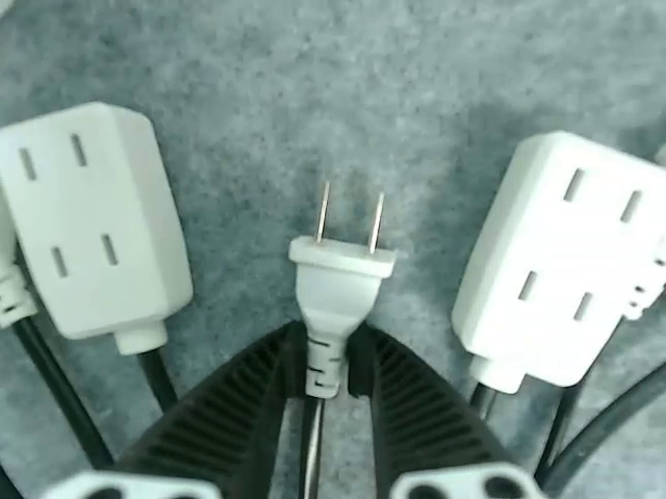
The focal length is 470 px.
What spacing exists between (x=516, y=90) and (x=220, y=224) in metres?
0.068

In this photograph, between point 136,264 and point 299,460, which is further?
point 299,460

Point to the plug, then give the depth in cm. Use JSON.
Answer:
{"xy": [340, 273], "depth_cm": 10.0}

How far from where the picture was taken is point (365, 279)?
100 millimetres

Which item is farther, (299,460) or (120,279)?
(299,460)

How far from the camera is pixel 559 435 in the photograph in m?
0.101

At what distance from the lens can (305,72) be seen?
0.318 ft

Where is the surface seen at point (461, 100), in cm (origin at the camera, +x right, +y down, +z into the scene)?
(2.4, -3.1, 9.6)

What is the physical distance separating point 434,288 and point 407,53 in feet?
0.162

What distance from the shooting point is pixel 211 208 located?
0.104m

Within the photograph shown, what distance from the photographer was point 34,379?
117 millimetres

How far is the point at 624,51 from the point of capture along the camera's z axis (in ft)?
0.300

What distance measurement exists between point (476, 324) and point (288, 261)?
0.042 metres

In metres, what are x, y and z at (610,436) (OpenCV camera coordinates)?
(0.057, 0.040, 0.100)

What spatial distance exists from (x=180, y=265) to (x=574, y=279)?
77 mm

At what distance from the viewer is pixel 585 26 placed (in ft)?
0.299

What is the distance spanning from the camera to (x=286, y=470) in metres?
0.115
